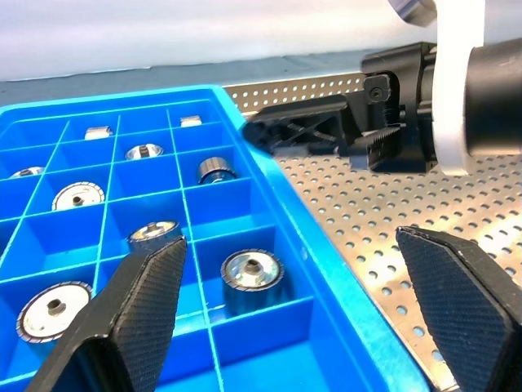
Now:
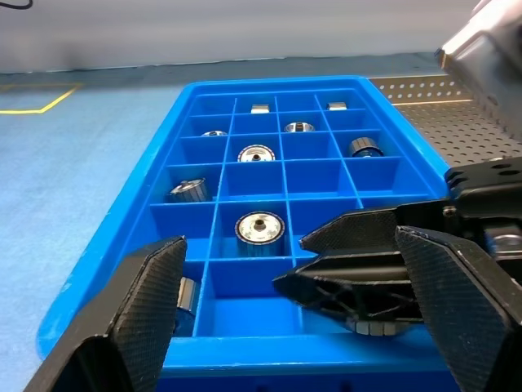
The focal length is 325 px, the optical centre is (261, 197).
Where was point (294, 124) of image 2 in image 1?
[137, 148]
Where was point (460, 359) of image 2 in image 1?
on the gripper
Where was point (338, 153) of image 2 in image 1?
[180, 182]
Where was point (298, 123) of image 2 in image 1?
[142, 147]
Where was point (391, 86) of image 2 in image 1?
[255, 93]
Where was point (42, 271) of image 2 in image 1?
out of view
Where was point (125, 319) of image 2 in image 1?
on the gripper
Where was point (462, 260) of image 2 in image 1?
on the gripper
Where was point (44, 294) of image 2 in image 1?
out of view
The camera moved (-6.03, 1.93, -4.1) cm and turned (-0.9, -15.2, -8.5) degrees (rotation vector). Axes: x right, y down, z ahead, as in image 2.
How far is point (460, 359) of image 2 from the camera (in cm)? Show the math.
Same point in image 1: it moves with the camera, so can't triangulate
Estimated depth ≈ 7.2 cm
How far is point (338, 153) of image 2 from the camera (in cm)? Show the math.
Same point in image 1: (180, 182)
Lens distortion: small
Without the rotation = (180, 182) rotated by (0.9, 15.2, 8.5) degrees = (271, 172)
Parallax in x = 271 − 338 = -67 px
Pixels from centre = 271 − 261 = 10 px
Depth = (focal length × move right − pixels from centre × move ahead) ÷ parallax = (325 × (-6.03) − 10 × (-4.1)) ÷ (-67) = (-1959.75 − (-41)) ÷ (-67) = -1918.75 ÷ (-67) = 28.6 cm
